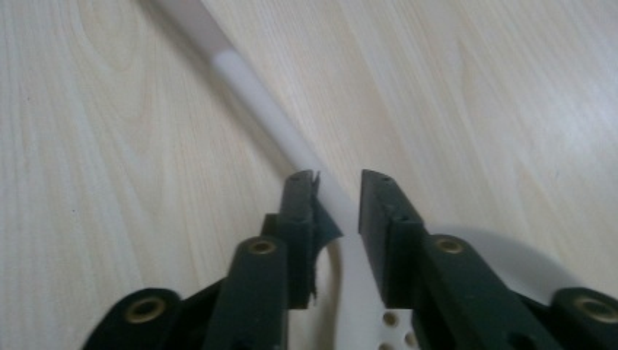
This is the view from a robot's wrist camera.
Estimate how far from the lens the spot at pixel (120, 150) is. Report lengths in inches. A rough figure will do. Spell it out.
Six inches
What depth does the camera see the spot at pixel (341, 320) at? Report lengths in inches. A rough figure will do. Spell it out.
Five inches
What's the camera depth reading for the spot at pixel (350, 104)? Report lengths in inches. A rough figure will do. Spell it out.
Seven inches
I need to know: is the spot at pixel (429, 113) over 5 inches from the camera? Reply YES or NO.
YES
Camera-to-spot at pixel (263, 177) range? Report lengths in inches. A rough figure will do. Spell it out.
Six inches
